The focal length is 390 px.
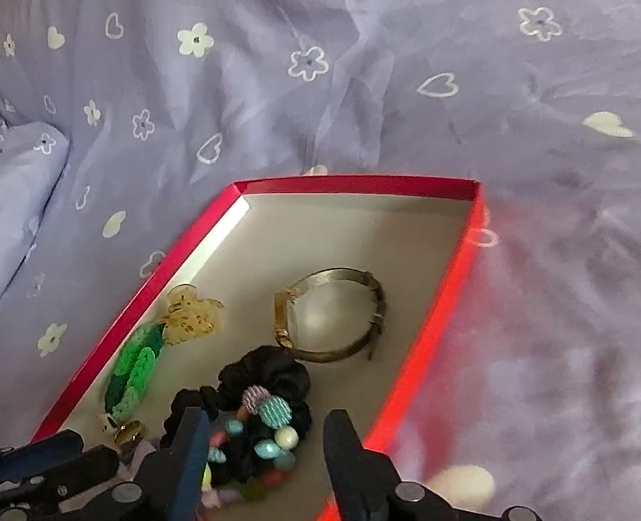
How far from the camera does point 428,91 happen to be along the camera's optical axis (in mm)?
303

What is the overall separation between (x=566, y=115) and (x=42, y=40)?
2.223 feet

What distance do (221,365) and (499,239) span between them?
0.586 ft

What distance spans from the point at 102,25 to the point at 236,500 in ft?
1.85

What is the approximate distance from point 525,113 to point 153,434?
0.33 m

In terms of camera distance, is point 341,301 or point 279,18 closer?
point 341,301

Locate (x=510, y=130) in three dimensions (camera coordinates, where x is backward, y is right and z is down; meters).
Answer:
(-0.243, 0.135, -0.094)

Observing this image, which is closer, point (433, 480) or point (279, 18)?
point (433, 480)

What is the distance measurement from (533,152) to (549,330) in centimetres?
12.8

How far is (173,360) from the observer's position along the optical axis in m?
0.24

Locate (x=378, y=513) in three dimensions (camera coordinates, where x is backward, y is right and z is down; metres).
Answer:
(-0.069, 0.014, 0.052)

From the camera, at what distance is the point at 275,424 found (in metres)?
0.15

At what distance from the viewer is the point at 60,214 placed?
51.3 cm

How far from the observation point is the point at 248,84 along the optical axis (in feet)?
1.28

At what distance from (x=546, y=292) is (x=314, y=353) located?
0.398ft

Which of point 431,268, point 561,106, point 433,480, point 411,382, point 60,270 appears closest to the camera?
point 433,480

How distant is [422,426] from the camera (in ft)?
0.49

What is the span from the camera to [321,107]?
1.182 feet

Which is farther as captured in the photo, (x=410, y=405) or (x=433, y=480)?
(x=410, y=405)

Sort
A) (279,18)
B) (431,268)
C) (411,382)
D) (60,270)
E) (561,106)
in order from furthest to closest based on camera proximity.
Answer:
(60,270) > (279,18) > (561,106) > (431,268) > (411,382)

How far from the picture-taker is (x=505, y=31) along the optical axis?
298 millimetres

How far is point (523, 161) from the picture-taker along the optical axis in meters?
0.23

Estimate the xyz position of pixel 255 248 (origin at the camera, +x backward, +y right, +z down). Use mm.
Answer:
(-291, -48, -10)
